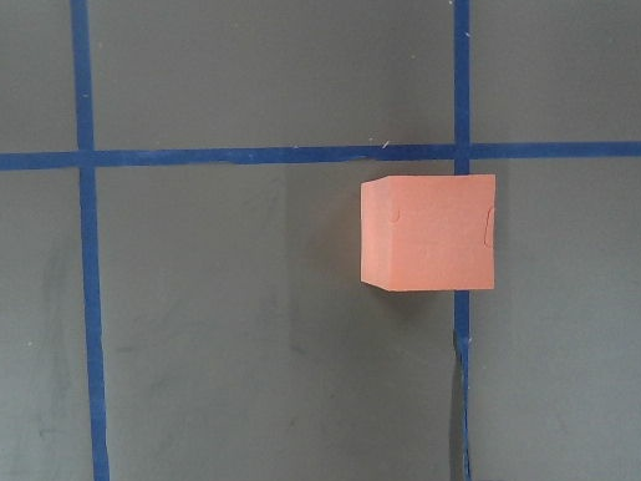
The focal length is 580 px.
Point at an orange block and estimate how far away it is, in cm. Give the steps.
Position in the image: (427, 223)
Edge pixels: (362, 233), (493, 233)
Size in pixels = 493 - 362 = 131 px
Actual size ≈ 7.5 cm
Distance from the camera = focal length · actual size / size in pixels = 580 · 7.5 / 131 = 33.2 cm
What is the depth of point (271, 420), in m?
0.37
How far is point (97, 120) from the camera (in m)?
0.35
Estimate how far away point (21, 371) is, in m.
0.36
